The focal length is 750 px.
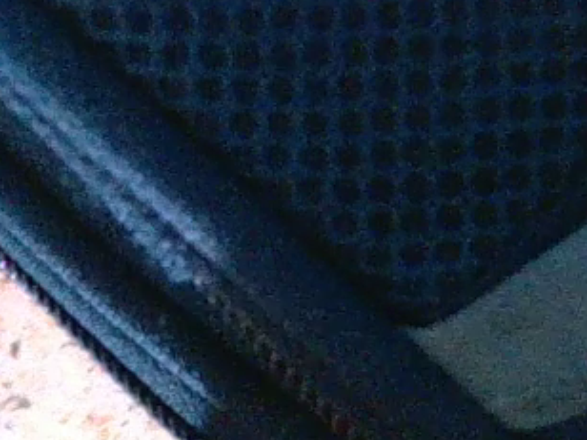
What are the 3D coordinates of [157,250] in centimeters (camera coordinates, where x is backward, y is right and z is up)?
(-6.3, -1.2, -0.3)

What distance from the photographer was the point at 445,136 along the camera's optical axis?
2.61 inches

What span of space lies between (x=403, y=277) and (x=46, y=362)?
0.106 metres

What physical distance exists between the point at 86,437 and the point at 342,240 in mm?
107

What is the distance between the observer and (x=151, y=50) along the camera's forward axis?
0.064 metres

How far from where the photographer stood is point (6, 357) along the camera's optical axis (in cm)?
15.2

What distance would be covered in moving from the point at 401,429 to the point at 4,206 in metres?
0.041

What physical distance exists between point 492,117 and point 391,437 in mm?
30

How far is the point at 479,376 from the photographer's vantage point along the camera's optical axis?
69 millimetres

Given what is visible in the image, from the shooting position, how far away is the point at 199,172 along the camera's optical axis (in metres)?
0.063

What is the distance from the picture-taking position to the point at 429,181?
0.220 ft

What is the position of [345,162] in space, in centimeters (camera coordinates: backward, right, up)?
(-6.7, 0.5, 0.5)

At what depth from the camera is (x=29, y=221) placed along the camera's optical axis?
6.6 cm

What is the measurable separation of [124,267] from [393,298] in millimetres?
25

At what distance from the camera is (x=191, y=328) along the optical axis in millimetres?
68

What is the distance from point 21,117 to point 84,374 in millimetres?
100

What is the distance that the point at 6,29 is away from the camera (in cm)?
6.0

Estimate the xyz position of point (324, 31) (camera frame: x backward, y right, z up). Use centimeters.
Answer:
(-6.5, 0.3, 1.6)
